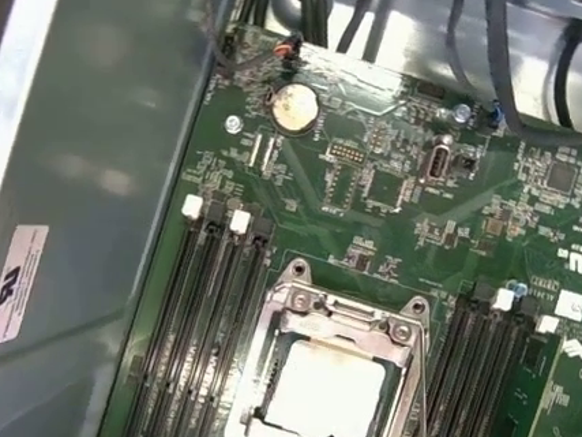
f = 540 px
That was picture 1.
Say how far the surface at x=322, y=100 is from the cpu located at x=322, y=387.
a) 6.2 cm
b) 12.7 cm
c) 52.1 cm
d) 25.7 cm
b
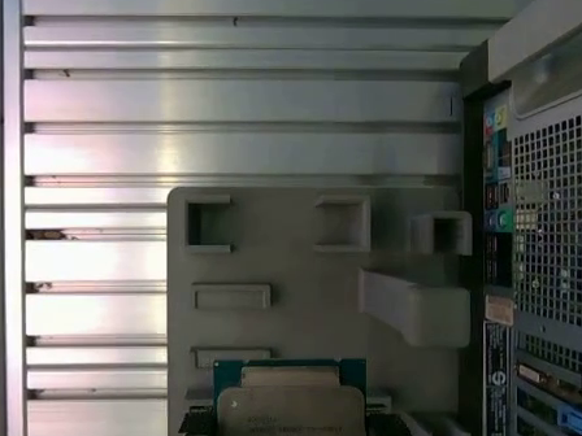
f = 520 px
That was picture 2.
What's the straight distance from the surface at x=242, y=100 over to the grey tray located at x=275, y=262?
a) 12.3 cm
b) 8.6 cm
a
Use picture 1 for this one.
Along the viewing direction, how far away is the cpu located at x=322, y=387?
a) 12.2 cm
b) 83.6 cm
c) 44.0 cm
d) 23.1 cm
d
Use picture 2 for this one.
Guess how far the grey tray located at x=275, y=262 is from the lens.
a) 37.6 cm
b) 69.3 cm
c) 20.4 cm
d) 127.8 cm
a
